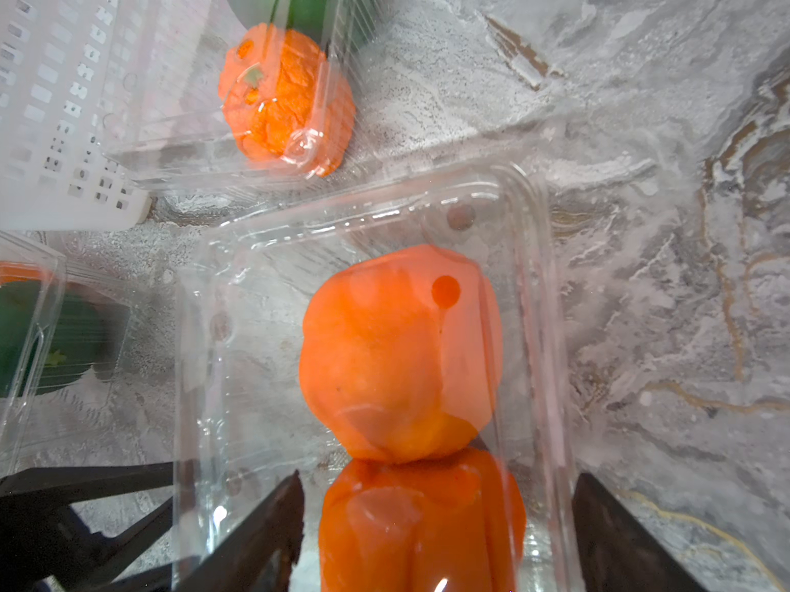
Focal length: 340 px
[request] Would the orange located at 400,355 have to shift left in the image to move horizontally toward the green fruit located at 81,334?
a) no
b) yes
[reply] b
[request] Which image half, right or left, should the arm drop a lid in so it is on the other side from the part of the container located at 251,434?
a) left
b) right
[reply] b
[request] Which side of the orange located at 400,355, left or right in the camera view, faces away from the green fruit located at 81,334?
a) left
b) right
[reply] b
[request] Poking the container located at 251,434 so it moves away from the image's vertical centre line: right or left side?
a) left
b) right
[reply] b
